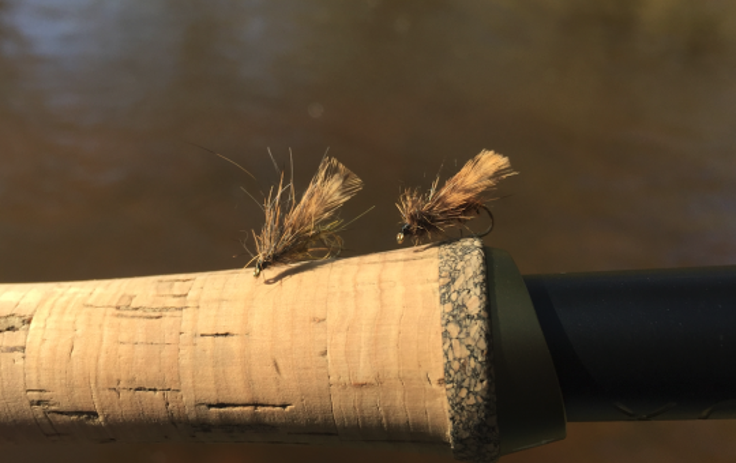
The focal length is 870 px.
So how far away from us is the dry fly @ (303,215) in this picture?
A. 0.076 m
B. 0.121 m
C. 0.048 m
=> A. 0.076 m
